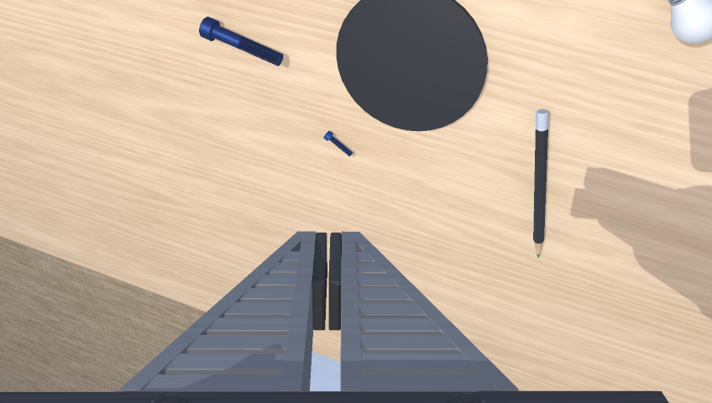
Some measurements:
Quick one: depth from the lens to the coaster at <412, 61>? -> 35.4 centimeters
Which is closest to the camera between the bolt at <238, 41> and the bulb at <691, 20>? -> The bulb
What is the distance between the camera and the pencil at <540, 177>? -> 37.3 centimeters
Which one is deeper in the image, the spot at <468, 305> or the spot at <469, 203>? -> The spot at <468, 305>
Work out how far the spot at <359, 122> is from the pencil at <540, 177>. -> 13.8 centimeters
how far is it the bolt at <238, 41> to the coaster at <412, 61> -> 12.8 centimeters
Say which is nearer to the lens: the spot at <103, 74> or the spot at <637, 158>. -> The spot at <637, 158>
